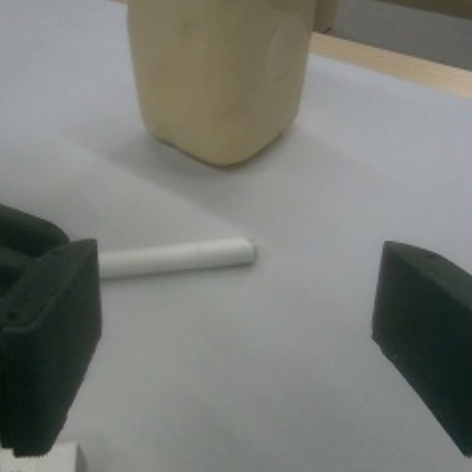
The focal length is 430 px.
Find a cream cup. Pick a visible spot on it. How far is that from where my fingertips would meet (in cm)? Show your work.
Where the fingertips would meet: at (233, 262), depth ≈ 11.2 cm
Cream cup: at (222, 66), depth ≈ 21.1 cm
Ahead = object depth − fingertip depth = 21.1 − 11.2 = 9.9 cm
Right of the fingertips ≈ 0.3 cm
Down from the fingertips ≈ -9.0 cm
Straight-line distance = √(ahead² + right² + down²) = √(9.9² + 0.3² + (-9.0)²) = 13.4 cm
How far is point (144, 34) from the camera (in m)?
0.228
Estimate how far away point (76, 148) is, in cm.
28.2
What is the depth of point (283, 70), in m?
0.238
